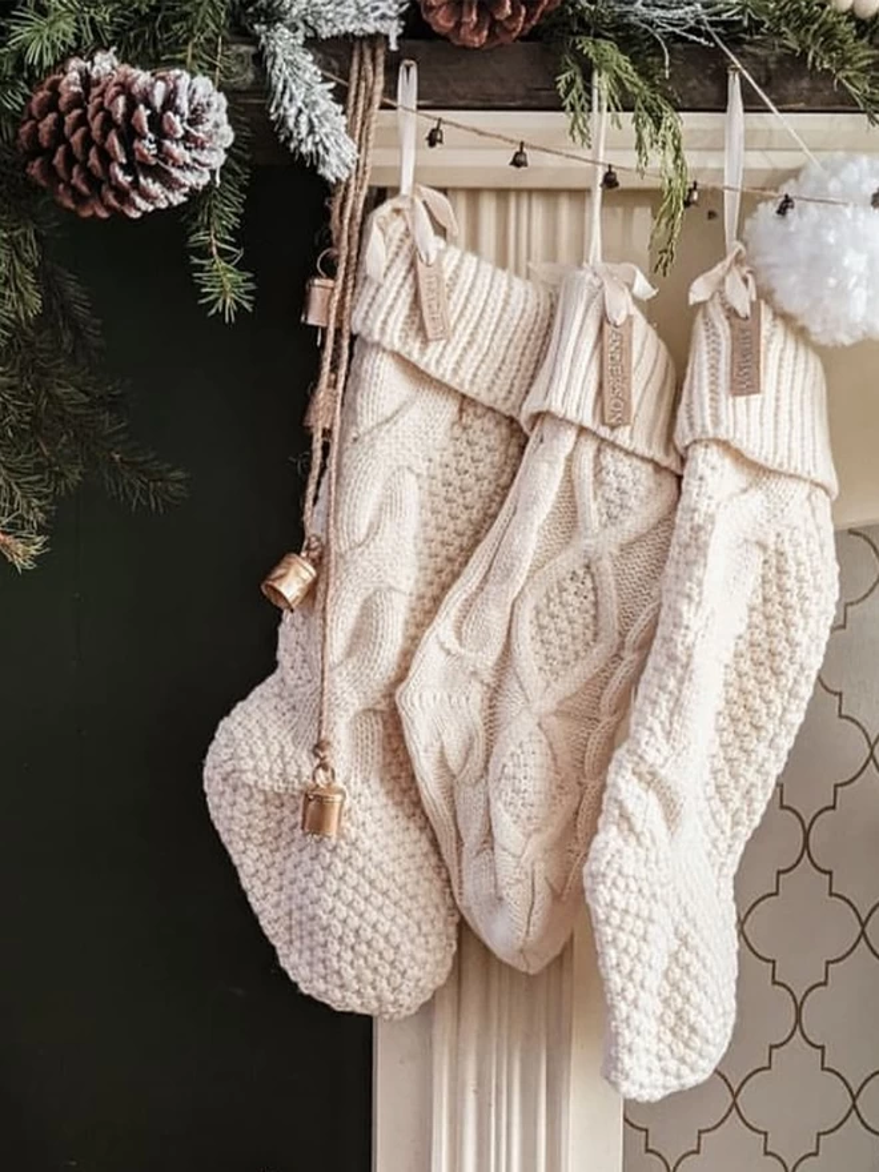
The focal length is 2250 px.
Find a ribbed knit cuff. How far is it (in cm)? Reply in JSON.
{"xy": [476, 322], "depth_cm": 122.6}
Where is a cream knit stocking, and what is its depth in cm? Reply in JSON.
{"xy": [711, 695], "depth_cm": 118.8}
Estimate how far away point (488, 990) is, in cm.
130.3
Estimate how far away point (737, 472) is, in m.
1.196
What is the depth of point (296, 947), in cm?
125.0
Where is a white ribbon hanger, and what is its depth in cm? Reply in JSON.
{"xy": [733, 176], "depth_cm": 120.7}
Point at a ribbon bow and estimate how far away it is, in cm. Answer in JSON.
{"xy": [610, 281], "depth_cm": 120.7}
